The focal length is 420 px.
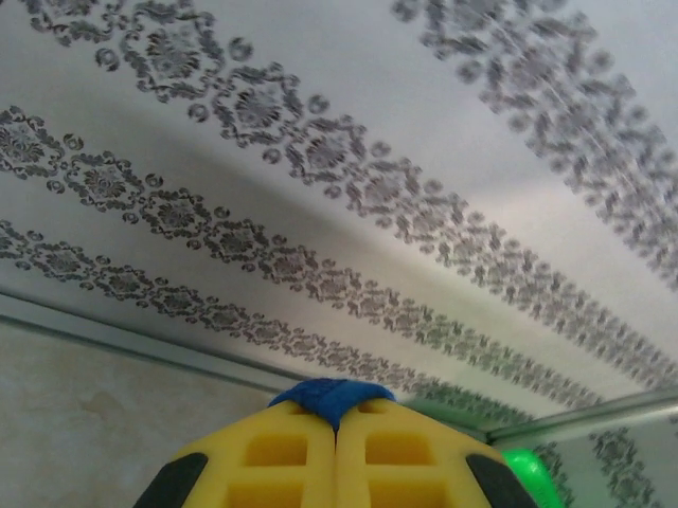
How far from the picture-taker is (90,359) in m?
0.45

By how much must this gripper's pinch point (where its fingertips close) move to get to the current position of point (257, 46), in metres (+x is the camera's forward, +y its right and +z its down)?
(0.156, -0.045, -0.162)

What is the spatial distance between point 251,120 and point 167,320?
30.6 cm

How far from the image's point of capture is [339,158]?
1.043 ft

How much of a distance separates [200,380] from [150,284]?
15.0cm

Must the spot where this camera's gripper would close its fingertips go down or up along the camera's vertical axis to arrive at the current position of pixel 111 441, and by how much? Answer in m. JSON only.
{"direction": "down", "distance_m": 0.156}

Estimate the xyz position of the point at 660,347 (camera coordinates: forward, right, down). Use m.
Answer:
(0.586, 0.468, 0.128)

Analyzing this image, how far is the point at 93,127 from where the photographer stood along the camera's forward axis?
29.0cm

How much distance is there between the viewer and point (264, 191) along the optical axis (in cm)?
34.2

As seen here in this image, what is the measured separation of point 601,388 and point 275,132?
721 millimetres

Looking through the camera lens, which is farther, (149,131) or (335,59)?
(149,131)

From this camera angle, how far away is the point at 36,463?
37.9 centimetres

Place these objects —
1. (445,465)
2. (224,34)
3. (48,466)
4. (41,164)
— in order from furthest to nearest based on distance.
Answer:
1. (48,466)
2. (41,164)
3. (224,34)
4. (445,465)

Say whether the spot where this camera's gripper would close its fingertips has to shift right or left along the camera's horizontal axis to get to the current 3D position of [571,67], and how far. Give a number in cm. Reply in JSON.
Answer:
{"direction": "right", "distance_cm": 15.2}

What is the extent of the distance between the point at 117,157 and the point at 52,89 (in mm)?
59

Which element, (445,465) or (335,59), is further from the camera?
(335,59)

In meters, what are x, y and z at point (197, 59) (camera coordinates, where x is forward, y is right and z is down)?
(0.255, -0.083, -0.122)

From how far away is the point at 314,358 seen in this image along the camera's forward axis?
0.59 m

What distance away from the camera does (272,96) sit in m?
0.28

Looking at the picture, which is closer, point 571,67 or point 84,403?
point 571,67

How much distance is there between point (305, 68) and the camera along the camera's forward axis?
0.26m

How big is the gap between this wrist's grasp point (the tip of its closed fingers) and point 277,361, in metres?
0.52

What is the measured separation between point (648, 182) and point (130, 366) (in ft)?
1.78

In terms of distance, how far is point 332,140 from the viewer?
0.30 metres

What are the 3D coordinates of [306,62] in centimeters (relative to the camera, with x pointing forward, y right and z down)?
(25.8, -1.6, -12.1)

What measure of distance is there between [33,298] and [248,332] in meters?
0.24

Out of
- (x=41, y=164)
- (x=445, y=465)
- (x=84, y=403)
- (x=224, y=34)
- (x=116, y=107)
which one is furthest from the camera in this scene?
(x=84, y=403)
